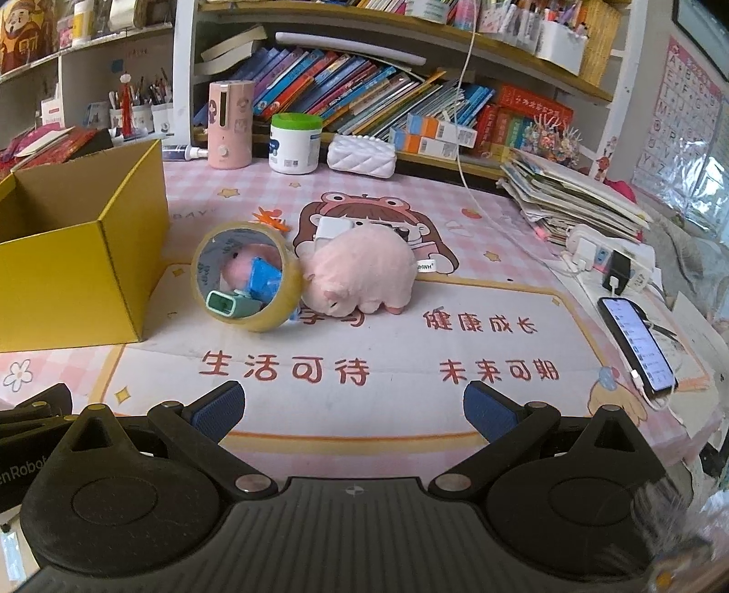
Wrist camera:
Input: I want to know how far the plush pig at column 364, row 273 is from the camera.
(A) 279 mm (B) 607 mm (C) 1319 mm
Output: A
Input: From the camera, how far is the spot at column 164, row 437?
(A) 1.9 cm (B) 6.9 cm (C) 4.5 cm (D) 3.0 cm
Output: B
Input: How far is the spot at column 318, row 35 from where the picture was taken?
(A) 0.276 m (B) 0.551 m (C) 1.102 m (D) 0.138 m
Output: B
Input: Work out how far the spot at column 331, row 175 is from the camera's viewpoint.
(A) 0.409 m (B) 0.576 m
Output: B
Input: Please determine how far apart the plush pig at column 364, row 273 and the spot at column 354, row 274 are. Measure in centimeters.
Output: 0.9 cm
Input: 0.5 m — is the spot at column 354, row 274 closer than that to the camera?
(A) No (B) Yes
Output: B
